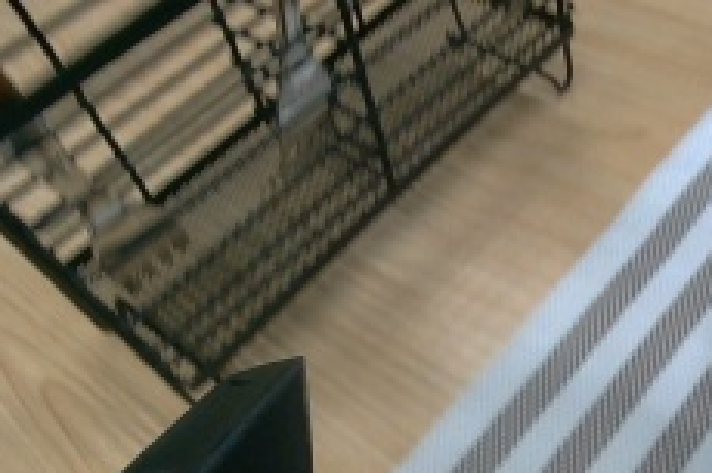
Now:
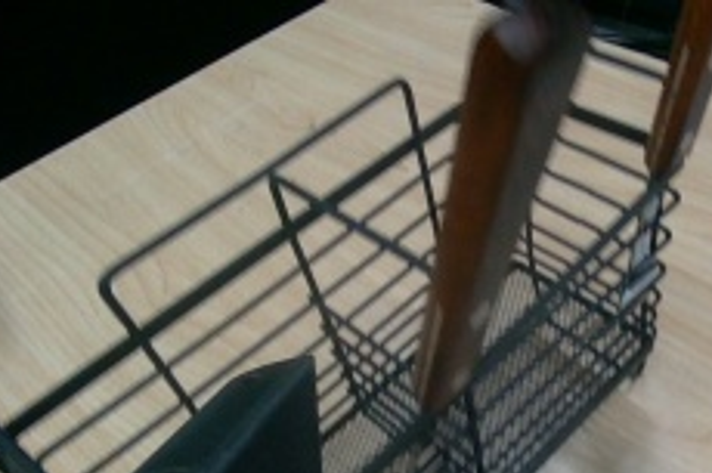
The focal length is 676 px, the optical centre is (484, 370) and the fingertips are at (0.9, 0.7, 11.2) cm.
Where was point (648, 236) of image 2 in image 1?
out of view
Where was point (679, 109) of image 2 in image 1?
out of view
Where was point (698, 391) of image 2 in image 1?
[628, 96]
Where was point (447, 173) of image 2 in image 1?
out of view
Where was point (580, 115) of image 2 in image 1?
out of view
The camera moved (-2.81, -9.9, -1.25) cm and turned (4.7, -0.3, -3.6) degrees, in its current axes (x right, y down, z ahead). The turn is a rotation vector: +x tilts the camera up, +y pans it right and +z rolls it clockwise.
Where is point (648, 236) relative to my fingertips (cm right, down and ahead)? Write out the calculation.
In image 1: out of view, so can't triangulate
Estimated depth ≈ 22.1 cm
Right of the camera = (x − centre x) × depth ÷ focal length = (648 − 484) × 22.1 ÷ 676 = 5.4 cm
Down from the camera = (y − centre y) × depth ÷ focal length = (236 − 370) × 22.1 ÷ 676 = -4.4 cm
From the fingertips = (right, down, depth) − fingertips = (5.4, -4.4, 22.1) − (0.9, 0.7, 11.2) = (4.5, -5.1, 10.9) cm
Between the fingers? no
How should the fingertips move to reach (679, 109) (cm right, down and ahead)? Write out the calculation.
In image 1: out of view, so can't triangulate
Estimated depth ≈ 17.9 cm
Right of the camera = (x − centre x) × depth ÷ focal length = (679 − 484) × 17.9 ÷ 676 = 5.2 cm
Down from the camera = (y − centre y) × depth ÷ focal length = (109 − 370) × 17.9 ÷ 676 = -6.9 cm
From the fingertips = (right, down, depth) − fingertips = (5.2, -6.9, 17.9) − (0.9, 0.7, 11.2) = (4.3, -7.6, 6.7) cm
Between the fingers? no
